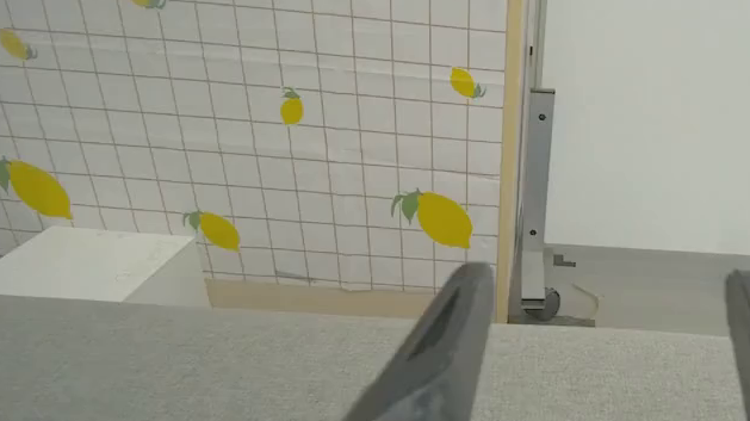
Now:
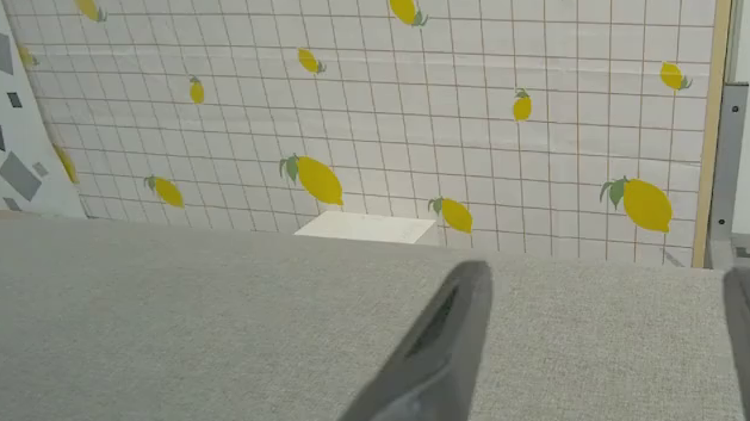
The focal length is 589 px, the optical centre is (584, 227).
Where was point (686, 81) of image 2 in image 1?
[479, 89]
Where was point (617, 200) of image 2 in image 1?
[410, 215]
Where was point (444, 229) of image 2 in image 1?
[204, 247]
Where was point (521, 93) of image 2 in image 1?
[289, 93]
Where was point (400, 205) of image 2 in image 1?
[146, 219]
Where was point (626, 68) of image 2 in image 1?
[411, 71]
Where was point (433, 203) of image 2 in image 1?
[189, 217]
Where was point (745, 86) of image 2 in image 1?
[551, 93]
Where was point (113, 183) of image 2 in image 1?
out of view
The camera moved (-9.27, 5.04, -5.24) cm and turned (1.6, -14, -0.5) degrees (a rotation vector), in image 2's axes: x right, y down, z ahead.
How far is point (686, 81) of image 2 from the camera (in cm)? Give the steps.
Match in image 1: (479, 89)
Lens distortion: small
Corrected for the turn = (479, 89) rotated by (-1.6, 14, 0.5) degrees = (625, 108)
Shift in x = 625 - 686 = -61 px
Pixels from centre = 625 - 584 = 41 px
Depth = (focal length × move right - pixels from centre × move ahead) / shift = (589 × (-9.27) - 41 × (-5.24)) / (-61) = (-5460.03 - (-214.84)) / (-61) = -5245.19 / (-61) = 86.0 cm
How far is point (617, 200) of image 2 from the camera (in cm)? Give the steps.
Match in image 1: (410, 215)
Lens distortion: small
Corrected for the turn = (410, 215) rotated by (-1.6, 14, 0.5) degrees = (559, 231)
Shift in x = 559 - 617 = -58 px
Pixels from centre = 559 - 584 = -25 px
Depth = (focal length × move right - pixels from centre × move ahead) / shift = (589 × (-9.27) - (-25) × (-5.24)) / (-58) = (-5460.03 - 131) / (-58) = -5591.03 / (-58) = 96.4 cm
